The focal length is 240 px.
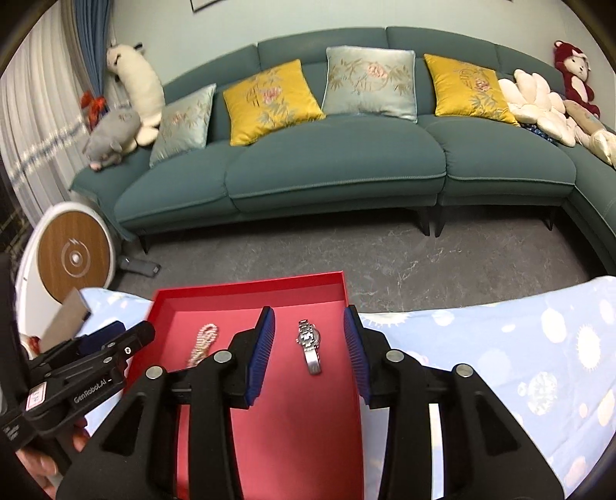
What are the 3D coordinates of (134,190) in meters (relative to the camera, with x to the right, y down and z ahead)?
(-0.814, -0.274, 0.865)

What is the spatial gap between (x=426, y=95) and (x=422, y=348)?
1.104 m

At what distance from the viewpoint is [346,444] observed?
0.489 feet

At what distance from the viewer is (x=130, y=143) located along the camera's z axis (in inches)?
36.65

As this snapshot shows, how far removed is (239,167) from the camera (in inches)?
29.15

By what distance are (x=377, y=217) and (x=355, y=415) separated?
2.953 ft

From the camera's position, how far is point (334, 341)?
0.748 feet

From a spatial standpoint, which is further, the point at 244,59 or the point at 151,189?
the point at 244,59

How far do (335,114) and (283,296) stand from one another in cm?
92.4

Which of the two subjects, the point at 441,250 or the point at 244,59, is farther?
the point at 244,59

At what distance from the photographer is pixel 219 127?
40.95 inches

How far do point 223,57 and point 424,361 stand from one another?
1.575 m

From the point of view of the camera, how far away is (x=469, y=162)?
0.557m

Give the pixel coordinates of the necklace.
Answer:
(201, 344)

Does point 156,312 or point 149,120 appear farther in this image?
point 149,120

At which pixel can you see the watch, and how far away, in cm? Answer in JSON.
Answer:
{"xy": [309, 346], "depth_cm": 21.4}

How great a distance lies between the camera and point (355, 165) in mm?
637

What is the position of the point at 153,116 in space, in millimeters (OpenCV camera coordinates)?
(-987, -851, 1096)

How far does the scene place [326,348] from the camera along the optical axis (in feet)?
0.735
